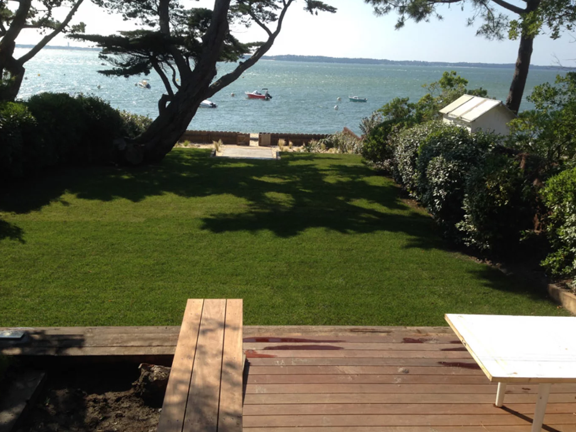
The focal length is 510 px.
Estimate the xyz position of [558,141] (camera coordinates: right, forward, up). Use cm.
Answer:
(405, 756, 112)

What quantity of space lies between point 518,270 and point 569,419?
4.12 meters

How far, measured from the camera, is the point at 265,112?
60.0 m

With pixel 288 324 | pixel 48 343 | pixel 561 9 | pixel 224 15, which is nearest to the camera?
pixel 48 343

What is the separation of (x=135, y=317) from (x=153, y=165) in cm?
940

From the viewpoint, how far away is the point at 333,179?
13.1 m

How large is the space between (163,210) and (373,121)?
11062mm

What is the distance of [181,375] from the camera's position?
301cm

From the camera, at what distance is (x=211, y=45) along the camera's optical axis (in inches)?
551

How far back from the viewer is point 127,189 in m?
11.0

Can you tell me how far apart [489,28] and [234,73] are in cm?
789

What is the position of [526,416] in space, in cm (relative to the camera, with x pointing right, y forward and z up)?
(158, 334, -132)

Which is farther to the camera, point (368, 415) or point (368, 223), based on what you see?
point (368, 223)

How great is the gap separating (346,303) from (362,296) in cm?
31

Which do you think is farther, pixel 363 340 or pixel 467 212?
pixel 467 212

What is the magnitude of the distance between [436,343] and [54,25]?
59.6ft

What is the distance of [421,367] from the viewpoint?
3.92m

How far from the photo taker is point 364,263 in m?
7.25

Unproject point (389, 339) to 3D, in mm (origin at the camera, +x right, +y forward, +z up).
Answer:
(917, 4550, -1114)

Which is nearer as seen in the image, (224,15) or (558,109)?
(558,109)

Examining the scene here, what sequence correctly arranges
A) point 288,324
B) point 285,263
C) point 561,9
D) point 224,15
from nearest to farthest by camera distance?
point 288,324 < point 285,263 < point 561,9 < point 224,15

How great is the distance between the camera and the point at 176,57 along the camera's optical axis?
48.8 feet

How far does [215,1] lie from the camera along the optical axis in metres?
14.1
